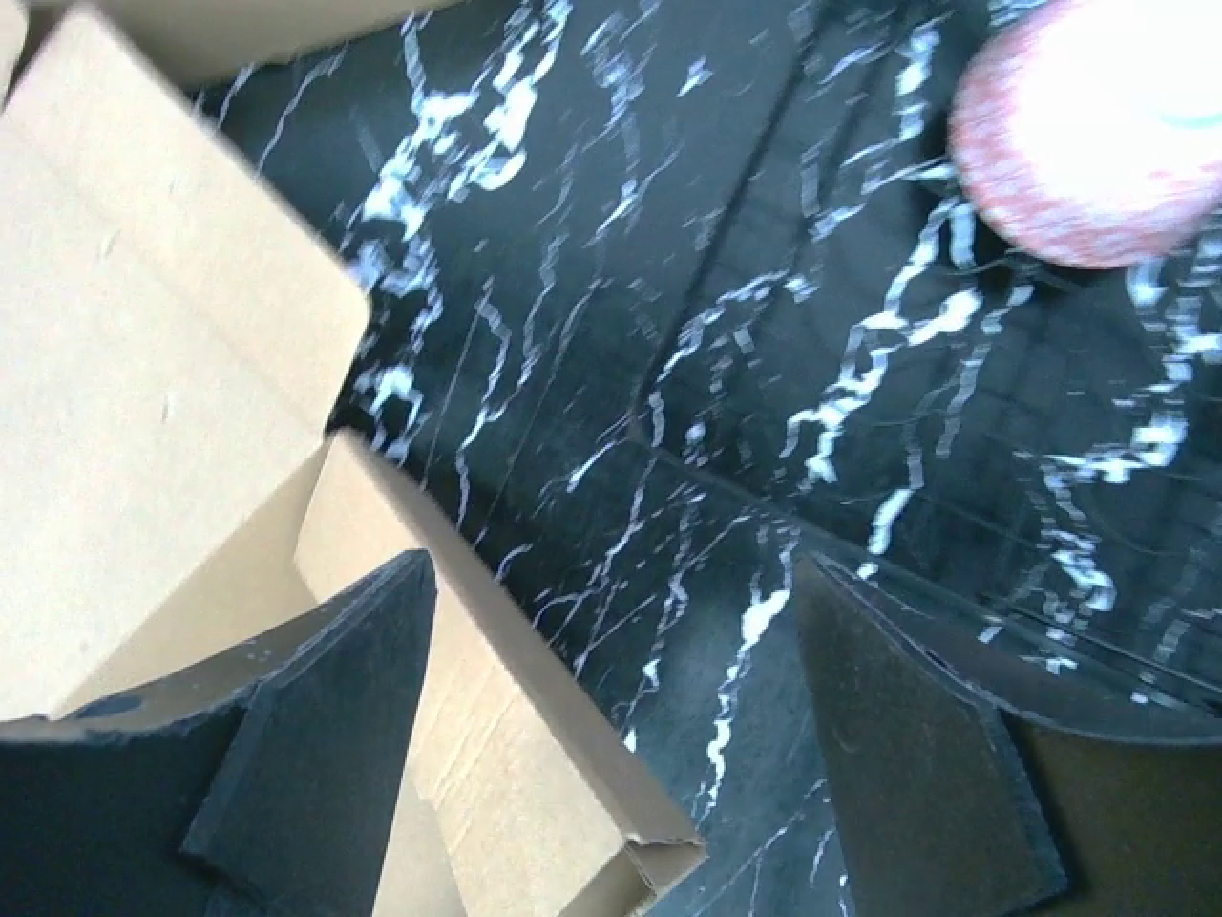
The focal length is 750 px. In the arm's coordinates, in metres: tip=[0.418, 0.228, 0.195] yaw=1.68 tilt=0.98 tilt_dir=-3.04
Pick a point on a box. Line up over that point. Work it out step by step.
Box: at (184, 329)
Spot straight below the gripper: (613, 556)
Offset right in the picture ≈ -0.158 m
Offset up in the picture ≈ 0.085 m
Picture right, in the arm's axes = (cos(yaw), sin(yaw)) = (cos(1.68), sin(1.68)) = (-0.109, 0.994)
Picture up, in the arm's axes = (-sin(yaw), cos(yaw)) = (-0.994, -0.109)
Move = offset right × picture right + offset up × picture up = -0.158 × (-0.109, 0.994) + 0.085 × (-0.994, -0.109) = (-0.067, -0.166) m
New position = tip + move = (0.418, 0.228) + (-0.067, -0.166) = (0.351, 0.062) m
Length of the move = √((-0.067)² + (-0.166)²) = 0.179 m
Lined up before the move (within 0.02 m)? 0.179 ≥ 0.02, so no
